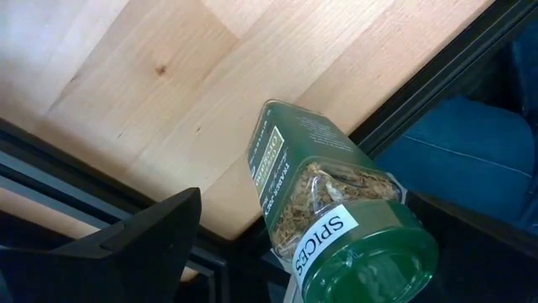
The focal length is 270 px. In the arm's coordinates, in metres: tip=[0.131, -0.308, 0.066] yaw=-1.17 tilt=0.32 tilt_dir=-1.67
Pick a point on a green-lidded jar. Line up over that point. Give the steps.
Green-lidded jar: pixel (337, 202)
Going straight down, the gripper lands at: (296, 201)
Gap right in the picture ≈ 0.004 m
Gap up in the picture ≈ 0.016 m
Picture right, in the arm's axes = (cos(yaw), sin(yaw)) = (cos(-1.17), sin(-1.17)) = (0.390, -0.921)
Picture up, in the arm's axes = (-sin(yaw), cos(yaw)) = (0.921, 0.390)
Move = gap right × picture right + gap up × picture up = 0.004 × (0.390, -0.921) + 0.016 × (0.921, 0.390) = (0.016, 0.003) m
Target = tip + move = (0.131, -0.308) + (0.016, 0.003) = (0.147, -0.305) m
Distance to move = √(0.016² + 0.003²) = 0.016 m
Lined up already (within 0.02 m)? 0.016 < 0.02, so yes
